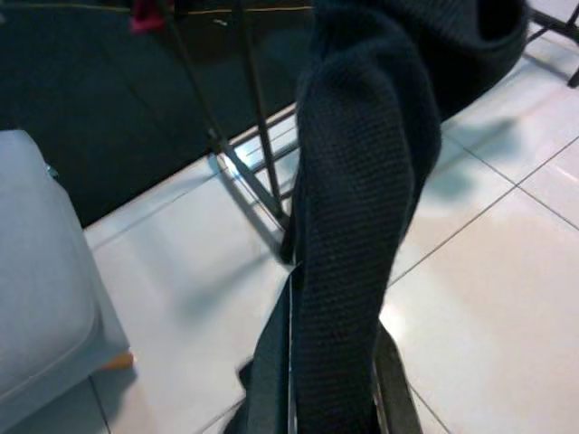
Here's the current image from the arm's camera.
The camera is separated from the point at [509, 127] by one thousand twenty-eight millimetres.
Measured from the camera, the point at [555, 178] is nine hundred twenty-eight millimetres away.
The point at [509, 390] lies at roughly six hundred ninety-seven millimetres from the camera.
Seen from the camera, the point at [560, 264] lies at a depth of eight hundred fifteen millimetres.
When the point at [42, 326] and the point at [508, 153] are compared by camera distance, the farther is the point at [508, 153].
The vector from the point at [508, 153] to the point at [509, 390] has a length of six hundred one millimetres.
